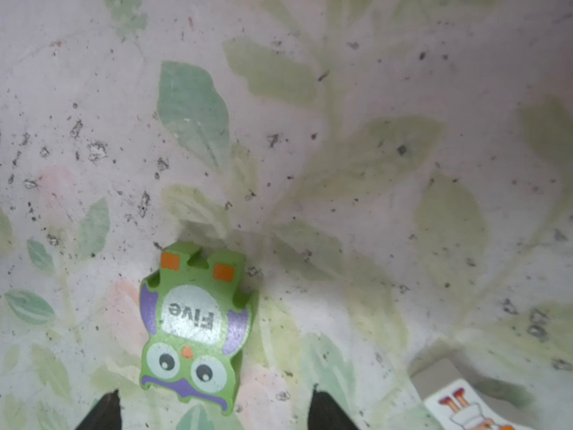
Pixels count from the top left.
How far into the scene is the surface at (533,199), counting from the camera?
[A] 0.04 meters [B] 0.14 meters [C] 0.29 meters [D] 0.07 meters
[B]
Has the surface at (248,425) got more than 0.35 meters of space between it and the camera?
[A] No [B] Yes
[A]
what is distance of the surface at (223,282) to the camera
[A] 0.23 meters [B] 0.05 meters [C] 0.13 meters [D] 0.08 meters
[C]
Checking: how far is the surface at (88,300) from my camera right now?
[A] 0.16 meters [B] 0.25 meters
[A]
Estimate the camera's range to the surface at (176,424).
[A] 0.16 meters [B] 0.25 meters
[A]
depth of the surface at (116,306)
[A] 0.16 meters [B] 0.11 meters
[A]
